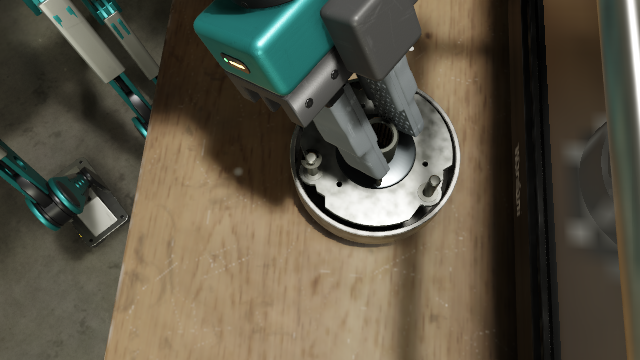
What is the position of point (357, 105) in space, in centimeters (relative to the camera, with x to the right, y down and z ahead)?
(1.9, -3.8, 27.2)

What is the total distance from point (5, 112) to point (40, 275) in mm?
450

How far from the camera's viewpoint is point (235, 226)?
0.372 metres

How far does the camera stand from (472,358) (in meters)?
0.341

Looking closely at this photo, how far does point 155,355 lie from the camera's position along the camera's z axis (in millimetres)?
348

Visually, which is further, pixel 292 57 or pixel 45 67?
pixel 45 67

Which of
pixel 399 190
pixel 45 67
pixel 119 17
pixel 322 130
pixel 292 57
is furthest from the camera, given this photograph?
pixel 45 67

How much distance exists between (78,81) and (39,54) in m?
0.144

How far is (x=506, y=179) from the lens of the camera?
0.376 metres

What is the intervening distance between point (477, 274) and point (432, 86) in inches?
5.58

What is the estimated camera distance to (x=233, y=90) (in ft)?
1.324

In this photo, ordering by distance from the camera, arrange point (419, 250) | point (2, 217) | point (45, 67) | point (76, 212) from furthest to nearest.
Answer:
point (45, 67) → point (2, 217) → point (76, 212) → point (419, 250)

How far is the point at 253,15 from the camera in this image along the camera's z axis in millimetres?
213

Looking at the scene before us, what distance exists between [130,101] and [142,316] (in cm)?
54.2

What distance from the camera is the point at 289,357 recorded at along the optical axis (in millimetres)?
345

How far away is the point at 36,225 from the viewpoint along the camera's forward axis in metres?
1.290

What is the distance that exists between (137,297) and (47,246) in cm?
105.9

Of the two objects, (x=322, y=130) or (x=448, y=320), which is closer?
(x=322, y=130)

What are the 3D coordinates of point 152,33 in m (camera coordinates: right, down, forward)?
(-0.454, -0.397, 1.442)

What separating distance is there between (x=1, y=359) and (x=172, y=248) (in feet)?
3.587

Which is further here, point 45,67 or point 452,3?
point 45,67

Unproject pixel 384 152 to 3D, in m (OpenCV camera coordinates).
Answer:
(0.039, -0.016, 0.318)

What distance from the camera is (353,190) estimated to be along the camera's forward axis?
1.115 ft
